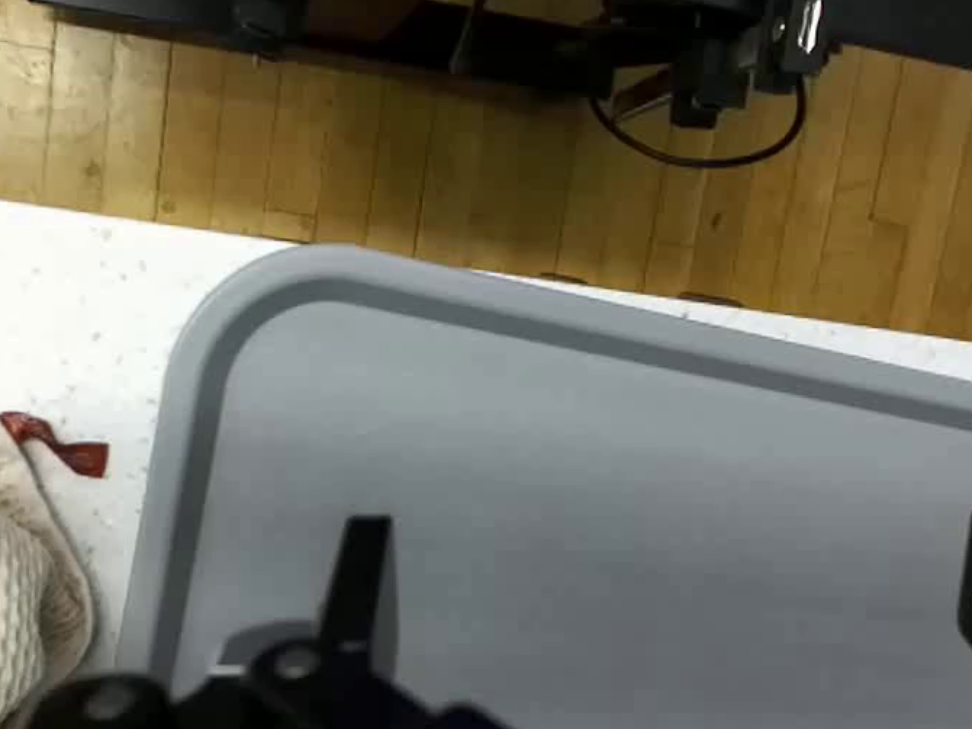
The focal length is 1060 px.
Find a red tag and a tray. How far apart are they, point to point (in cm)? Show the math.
Red tag: pixel (54, 446), depth ≈ 36.1 cm
Tray: pixel (586, 504), depth ≈ 41.2 cm
Gap in the image plane ≈ 18.8 cm
Depth gap = 41.2 − 36.1 = 5.1 cm
Total distance = √(gap in the image plane² + depth gap²) = √(18.8² + 5.1²) = 19.5 cm
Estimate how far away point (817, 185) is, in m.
1.341
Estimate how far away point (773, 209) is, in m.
1.335
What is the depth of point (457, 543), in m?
0.403
